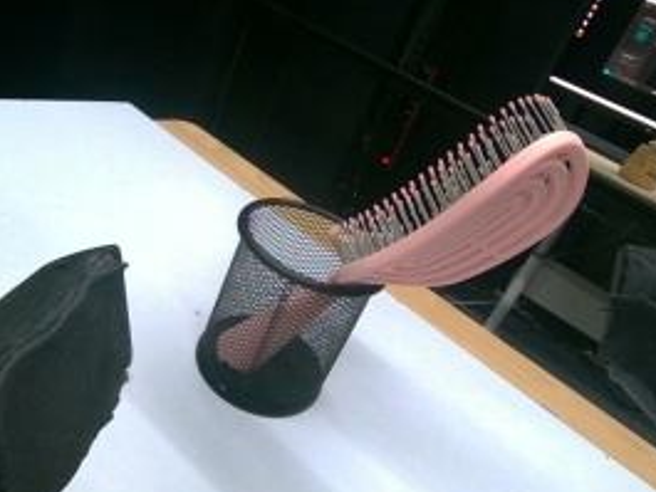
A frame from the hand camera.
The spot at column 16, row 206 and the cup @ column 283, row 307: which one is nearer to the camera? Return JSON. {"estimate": "cup @ column 283, row 307"}
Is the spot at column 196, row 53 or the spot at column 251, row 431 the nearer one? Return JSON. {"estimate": "spot at column 251, row 431"}
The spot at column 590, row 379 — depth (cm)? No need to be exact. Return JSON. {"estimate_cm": 194}
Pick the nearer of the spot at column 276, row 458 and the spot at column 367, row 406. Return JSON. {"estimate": "spot at column 276, row 458"}
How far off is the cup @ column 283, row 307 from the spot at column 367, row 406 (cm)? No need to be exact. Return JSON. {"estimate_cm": 12}
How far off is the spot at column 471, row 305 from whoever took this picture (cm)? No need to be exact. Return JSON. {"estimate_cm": 201}
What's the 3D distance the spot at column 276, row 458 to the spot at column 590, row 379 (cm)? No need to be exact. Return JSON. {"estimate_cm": 194}
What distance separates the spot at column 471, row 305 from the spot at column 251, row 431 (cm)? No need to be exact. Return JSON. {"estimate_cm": 180}
